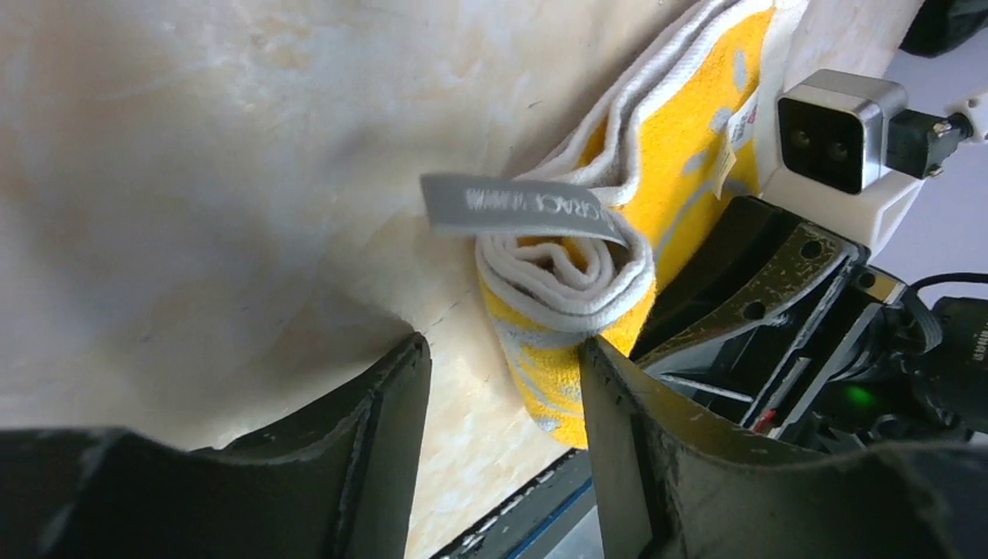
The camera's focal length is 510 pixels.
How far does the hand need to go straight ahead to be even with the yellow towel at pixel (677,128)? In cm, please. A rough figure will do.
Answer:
About 7cm.
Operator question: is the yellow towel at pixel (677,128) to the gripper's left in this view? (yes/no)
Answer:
No.
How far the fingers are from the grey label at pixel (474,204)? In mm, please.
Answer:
About 59mm.
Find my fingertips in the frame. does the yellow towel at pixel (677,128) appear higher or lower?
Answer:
Higher.
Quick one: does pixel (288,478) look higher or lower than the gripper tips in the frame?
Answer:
Lower.
